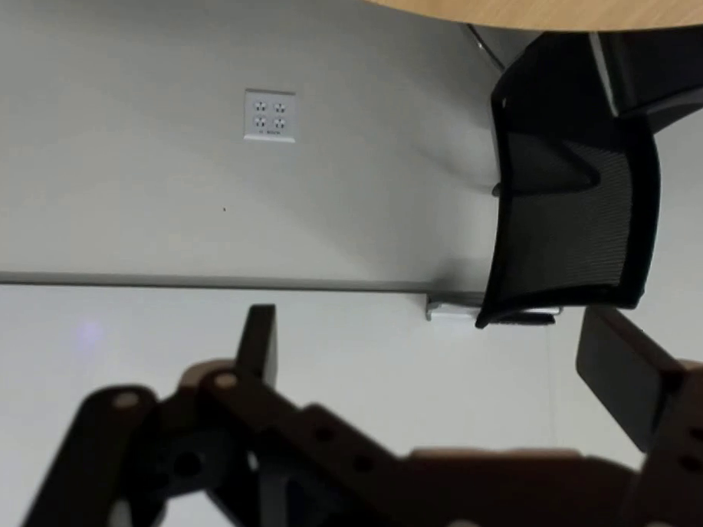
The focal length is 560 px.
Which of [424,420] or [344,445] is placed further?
[424,420]

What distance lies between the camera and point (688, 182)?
1453mm

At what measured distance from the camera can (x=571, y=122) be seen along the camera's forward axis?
103.7 cm

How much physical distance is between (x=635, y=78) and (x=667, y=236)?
0.641 m

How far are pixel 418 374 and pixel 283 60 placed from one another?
0.780 m

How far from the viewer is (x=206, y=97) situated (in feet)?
4.031

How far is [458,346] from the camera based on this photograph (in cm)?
129.4

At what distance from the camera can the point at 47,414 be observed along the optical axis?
1.091 m

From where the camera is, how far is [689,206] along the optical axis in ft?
4.743

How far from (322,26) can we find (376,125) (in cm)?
27.1

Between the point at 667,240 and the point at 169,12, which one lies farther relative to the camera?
the point at 667,240

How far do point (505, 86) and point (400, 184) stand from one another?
0.304 m

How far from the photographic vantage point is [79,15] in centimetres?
120.4

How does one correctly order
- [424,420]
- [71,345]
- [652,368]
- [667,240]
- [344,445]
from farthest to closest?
[667,240] → [424,420] → [71,345] → [652,368] → [344,445]

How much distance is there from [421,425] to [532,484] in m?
1.208

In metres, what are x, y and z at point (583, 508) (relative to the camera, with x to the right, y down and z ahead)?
(0.034, 0.037, 0.086)

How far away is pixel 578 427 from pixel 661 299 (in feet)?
1.235

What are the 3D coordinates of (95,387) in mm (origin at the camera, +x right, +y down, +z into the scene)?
(-521, 253, 1118)

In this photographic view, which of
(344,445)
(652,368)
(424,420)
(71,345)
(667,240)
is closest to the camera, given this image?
(344,445)

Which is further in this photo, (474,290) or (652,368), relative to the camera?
(474,290)

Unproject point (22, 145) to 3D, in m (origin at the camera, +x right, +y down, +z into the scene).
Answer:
(-0.681, -0.244, 1.129)

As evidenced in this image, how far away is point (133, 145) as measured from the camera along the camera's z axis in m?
1.178

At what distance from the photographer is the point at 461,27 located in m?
1.435
